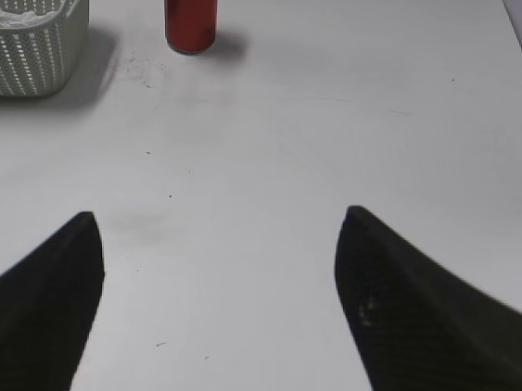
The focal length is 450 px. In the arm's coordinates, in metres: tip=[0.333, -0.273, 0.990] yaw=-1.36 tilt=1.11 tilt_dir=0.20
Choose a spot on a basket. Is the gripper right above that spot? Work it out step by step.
Basket: pixel (12, 67)
Where the gripper would land: below the picture
Offset right in the picture ≈ -0.166 m
Offset up in the picture ≈ 0.241 m
Picture right, in the arm's axes = (cos(yaw), sin(yaw)) = (cos(-1.36), sin(-1.36)) = (0.209, -0.978)
Picture up, in the arm's axes = (-sin(yaw), cos(yaw)) = (0.978, 0.209)
Move = offset right * picture right + offset up * picture up = -0.166 * (0.209, -0.978) + 0.241 * (0.978, 0.209) = (0.201, 0.213) m
New position = tip + move = (0.333, -0.273) + (0.201, 0.213) = (0.534, -0.060) m
Length of the move = sqrt(0.201^2 + 0.213^2) = 0.293 m
Lined up (within 0.02 m)? 0.293 >= 0.02, so no
